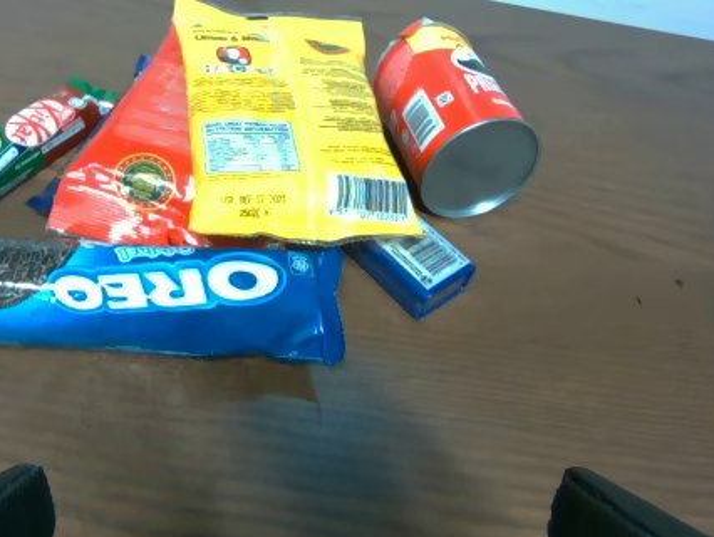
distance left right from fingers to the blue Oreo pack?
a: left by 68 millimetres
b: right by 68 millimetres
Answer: a
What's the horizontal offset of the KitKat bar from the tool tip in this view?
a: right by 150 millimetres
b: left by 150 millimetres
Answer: b
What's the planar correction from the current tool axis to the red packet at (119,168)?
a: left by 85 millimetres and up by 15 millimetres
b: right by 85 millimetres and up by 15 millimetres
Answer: a
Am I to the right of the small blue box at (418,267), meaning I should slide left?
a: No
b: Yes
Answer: a
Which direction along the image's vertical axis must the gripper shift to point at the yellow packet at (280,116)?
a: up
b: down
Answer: a
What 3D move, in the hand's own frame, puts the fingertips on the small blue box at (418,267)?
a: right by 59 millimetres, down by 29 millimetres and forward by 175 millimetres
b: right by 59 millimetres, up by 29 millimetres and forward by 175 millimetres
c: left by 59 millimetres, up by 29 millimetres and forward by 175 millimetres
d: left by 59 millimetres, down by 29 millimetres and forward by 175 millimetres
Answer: a
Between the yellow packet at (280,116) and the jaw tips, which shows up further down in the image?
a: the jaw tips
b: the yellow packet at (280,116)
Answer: a
